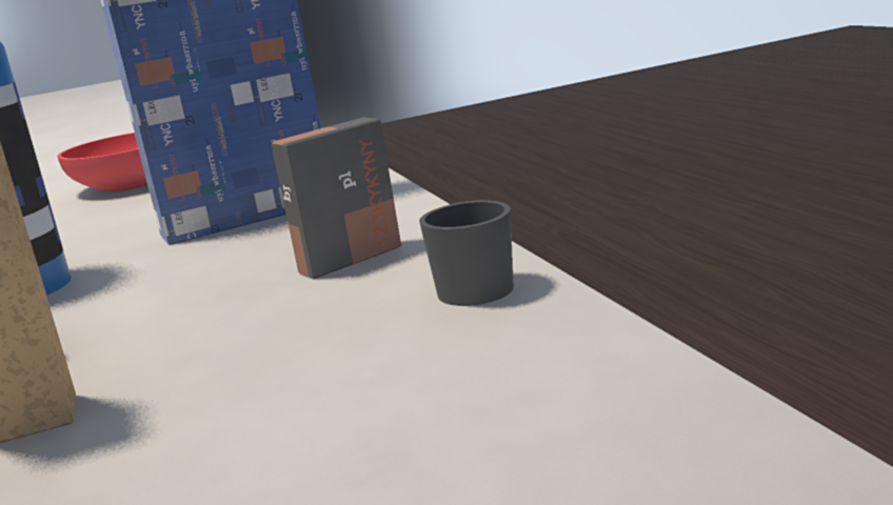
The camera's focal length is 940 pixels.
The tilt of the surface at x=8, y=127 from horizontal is 90 degrees.
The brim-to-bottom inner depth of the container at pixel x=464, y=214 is 0.027 m.
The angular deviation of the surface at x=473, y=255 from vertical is 4 degrees.
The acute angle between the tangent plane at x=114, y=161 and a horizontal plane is 84 degrees.
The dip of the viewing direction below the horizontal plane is 18 degrees.
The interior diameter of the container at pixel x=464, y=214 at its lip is 0.032 m.
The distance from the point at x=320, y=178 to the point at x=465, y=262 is 0.092 m.
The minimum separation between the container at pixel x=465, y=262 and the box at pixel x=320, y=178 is 0.058 m.
